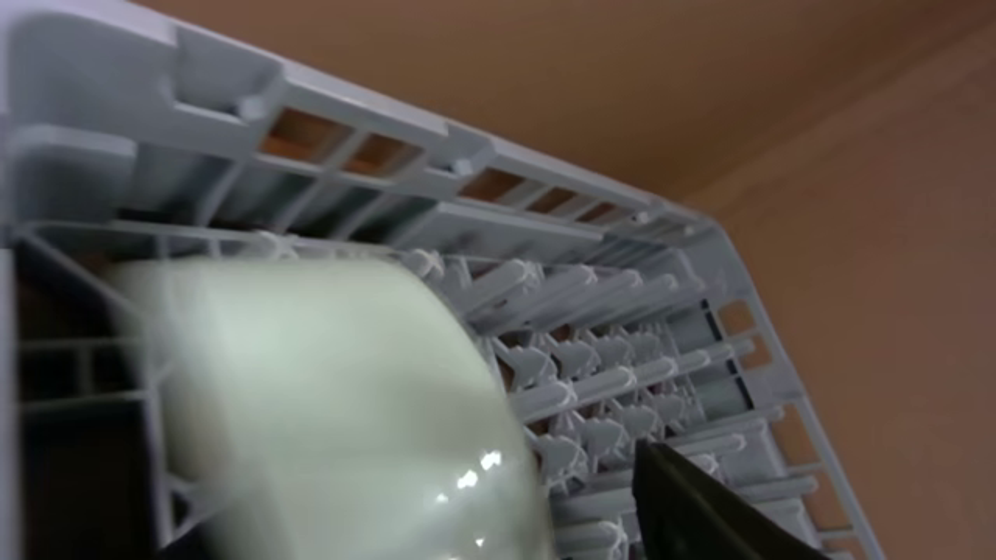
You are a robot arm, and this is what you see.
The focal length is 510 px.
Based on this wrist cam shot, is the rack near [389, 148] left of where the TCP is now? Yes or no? yes
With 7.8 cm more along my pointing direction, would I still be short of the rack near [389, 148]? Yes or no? yes
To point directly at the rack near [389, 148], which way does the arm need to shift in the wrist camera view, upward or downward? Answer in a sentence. To point straight at the rack near [389, 148], the robot's hand shifts in its camera picture up.
